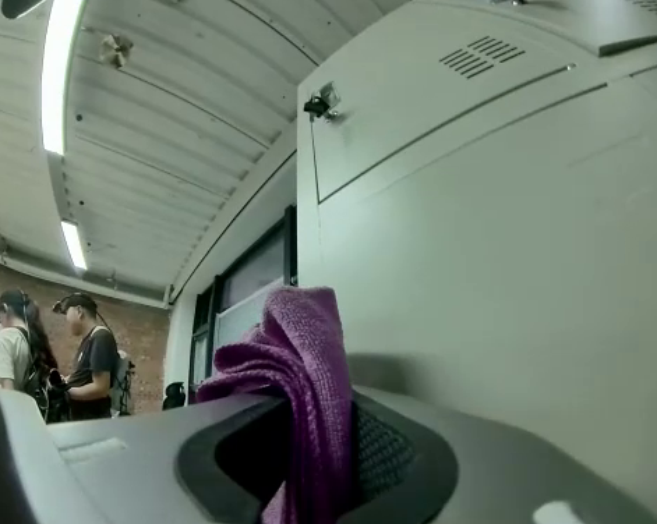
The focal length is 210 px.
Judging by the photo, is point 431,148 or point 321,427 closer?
point 321,427

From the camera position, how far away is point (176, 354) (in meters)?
2.69

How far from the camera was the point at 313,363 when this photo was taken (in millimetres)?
83

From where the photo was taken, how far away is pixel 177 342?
2.79 metres

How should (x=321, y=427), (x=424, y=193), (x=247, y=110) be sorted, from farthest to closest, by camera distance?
(x=247, y=110) → (x=424, y=193) → (x=321, y=427)

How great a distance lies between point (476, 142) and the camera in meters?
0.12

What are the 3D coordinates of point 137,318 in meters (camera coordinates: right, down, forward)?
(-3.732, 1.017, 3.154)

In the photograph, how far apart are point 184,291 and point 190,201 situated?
196.8 cm

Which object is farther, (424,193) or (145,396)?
(145,396)

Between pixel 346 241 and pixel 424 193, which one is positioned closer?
pixel 424 193

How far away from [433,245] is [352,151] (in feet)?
0.45

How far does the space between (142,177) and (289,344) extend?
2457 mm

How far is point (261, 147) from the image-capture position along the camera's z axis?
163.1 cm

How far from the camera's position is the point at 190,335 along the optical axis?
297.0 cm

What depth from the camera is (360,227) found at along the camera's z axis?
0.16 m

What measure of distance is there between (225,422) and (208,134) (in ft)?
6.48

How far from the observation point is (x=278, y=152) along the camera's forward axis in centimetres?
157.7

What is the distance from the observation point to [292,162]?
149.7 centimetres

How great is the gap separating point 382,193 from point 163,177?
7.596 feet

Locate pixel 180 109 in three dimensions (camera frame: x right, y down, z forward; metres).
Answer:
(-1.065, -1.155, 1.195)

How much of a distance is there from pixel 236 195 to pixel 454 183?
2.17 meters

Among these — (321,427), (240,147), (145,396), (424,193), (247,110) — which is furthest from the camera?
(145,396)

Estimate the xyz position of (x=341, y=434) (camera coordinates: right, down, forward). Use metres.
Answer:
(0.006, 0.071, 0.071)
